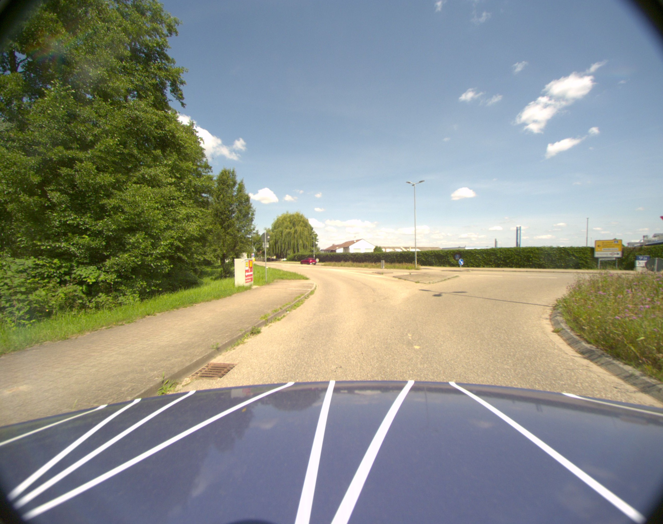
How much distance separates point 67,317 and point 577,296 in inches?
521

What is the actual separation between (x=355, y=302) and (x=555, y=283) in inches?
468

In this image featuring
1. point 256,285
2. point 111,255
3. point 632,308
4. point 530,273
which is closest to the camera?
point 632,308

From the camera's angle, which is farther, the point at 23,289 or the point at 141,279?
the point at 141,279

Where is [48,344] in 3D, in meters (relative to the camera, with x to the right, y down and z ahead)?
(-5.02, 1.41, 4.12)

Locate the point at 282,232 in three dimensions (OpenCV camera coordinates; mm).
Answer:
(-16138, -10152, 74109)

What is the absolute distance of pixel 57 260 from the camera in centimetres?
740

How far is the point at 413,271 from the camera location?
83.1 ft

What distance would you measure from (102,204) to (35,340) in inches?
201

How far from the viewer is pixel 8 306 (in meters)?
4.98

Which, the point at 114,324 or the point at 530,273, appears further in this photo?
the point at 530,273

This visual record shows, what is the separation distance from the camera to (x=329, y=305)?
897cm

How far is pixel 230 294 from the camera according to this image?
9586 millimetres

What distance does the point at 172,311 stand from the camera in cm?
660

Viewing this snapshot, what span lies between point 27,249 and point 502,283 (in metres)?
20.3

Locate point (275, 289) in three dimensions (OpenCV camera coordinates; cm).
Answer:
(-303, 130, 1232)

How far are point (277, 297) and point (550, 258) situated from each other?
30792 millimetres

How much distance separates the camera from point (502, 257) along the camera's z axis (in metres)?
28.5

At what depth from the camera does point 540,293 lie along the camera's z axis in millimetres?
9880

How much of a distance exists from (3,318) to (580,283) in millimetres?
14430

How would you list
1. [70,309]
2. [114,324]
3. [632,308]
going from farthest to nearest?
[70,309], [114,324], [632,308]

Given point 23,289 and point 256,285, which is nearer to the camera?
point 23,289

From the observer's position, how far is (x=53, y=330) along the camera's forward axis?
16.3 ft
